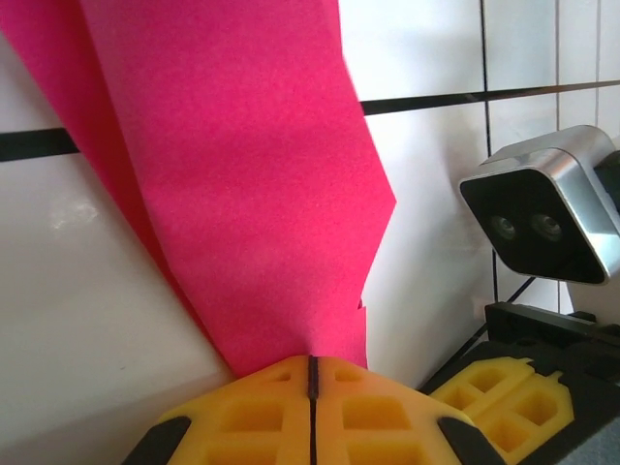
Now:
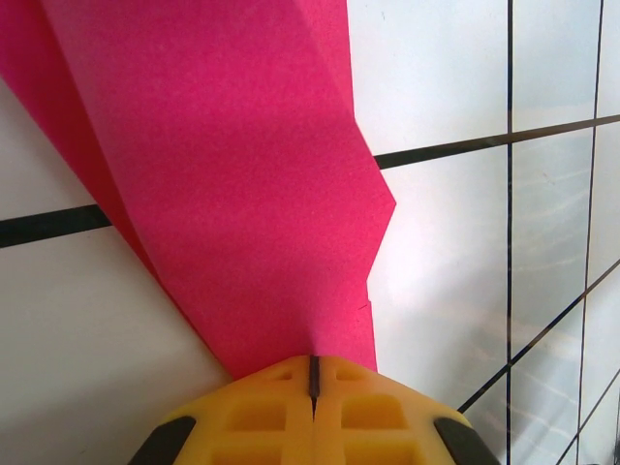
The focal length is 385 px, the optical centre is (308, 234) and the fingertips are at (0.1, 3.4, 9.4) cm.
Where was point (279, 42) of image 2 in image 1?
out of view
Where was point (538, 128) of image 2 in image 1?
[510, 89]
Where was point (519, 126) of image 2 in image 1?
[493, 85]
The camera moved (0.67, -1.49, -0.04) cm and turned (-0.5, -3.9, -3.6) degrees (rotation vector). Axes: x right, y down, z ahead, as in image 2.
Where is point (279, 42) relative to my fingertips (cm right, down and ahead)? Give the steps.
Same point in image 1: out of view, so can't triangulate
Depth by eye ≈ 7.5 cm
Right of the camera = (x - centre x) × depth / focal length = (279 - 308) × 7.5 / 385 = -0.6 cm
Down from the camera = (y - centre y) × depth / focal length = (42 - 234) × 7.5 / 385 = -3.7 cm
From the fingertips = (right, down, depth) - fingertips = (-0.6, -3.7, 7.5) - (0.1, 3.4, 9.4) = (-0.7, -7.1, -1.9) cm
Between the fingers? no
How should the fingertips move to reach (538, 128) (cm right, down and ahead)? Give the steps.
Same point in image 1: (510, 89)
Lens distortion: small
Without the rotation = (510, 89) rotated by (0.5, 3.9, 3.6) degrees = (555, 94)
Parallax in y = 94 - 128 = -34 px
Pixels from centre = 94 - 234 = -140 px
Depth = (focal length × move down - pixels from centre × move ahead) / parallax = (385 × (-1.49) - (-140) × (-0.04)) / (-34) = (-573.65 - 5.6) / (-34) = -579.25 / (-34) = 17.0 cm
Right of the camera ≈ 10.3 cm
Down from the camera ≈ -4.8 cm
From the fingertips = (right, down, depth) - fingertips = (10.3, -4.8, 17.0) - (0.1, 3.4, 9.4) = (10.2, -8.2, 7.6) cm
Between the fingers? no
